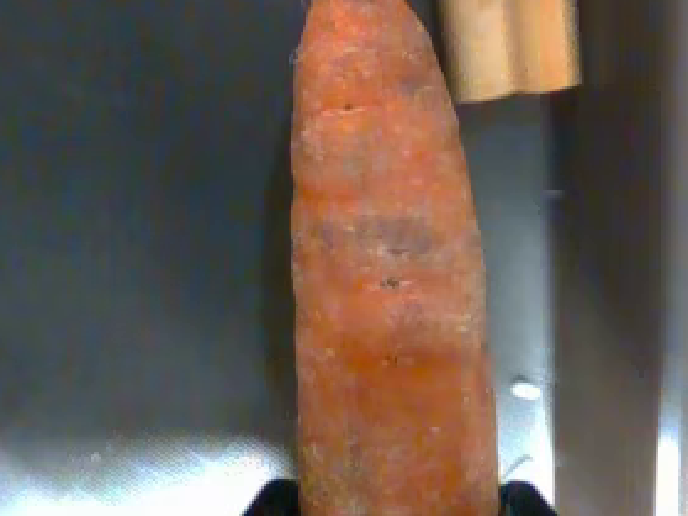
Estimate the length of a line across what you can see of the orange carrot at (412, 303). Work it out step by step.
Real size ≈ 2.0 cm
Edge pixels: (296, 307), (484, 301)
Apparent size = √((484 − 296)² + (307 − 301)²) = 188 px
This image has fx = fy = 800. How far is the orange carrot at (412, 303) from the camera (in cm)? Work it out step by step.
Depth = focal length × real size / apparent size = 800 × 2.0 / 188 = 8.5 cm
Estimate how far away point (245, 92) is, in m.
0.097
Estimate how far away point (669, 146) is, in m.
0.101
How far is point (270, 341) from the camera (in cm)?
10.5
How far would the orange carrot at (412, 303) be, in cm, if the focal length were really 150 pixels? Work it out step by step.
Depth = focal length × real size / apparent size = 150 × 2.0 / 188 = 1.6 cm
